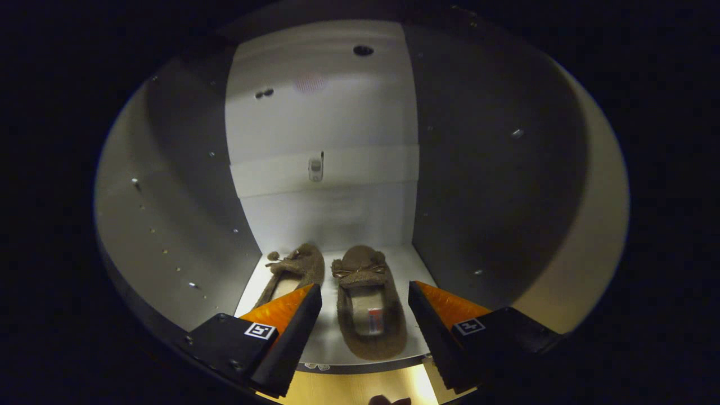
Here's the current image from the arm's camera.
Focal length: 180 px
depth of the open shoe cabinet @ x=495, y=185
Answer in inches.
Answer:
5.8
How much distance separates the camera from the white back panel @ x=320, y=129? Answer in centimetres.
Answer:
26.9
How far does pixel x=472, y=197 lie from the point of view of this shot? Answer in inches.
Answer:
7.3
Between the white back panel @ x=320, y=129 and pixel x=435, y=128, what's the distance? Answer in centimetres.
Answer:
18.0
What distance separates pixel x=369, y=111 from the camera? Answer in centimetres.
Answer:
26.4
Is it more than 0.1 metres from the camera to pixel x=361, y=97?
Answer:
Yes
